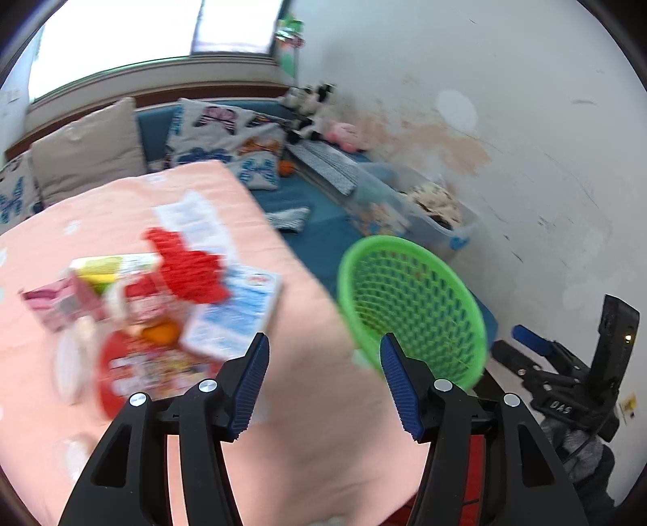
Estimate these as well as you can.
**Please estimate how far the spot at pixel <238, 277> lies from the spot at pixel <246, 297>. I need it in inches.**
Roughly 1.1in

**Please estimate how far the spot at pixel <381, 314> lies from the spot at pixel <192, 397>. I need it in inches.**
Roughly 19.2in

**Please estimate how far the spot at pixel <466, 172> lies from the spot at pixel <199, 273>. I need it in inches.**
Roughly 37.4in

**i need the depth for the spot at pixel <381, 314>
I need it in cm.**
Roughly 52.2cm

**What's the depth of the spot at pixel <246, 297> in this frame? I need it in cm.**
Roughly 22.7cm

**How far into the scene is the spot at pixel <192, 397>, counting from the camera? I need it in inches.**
Roughly 2.6in

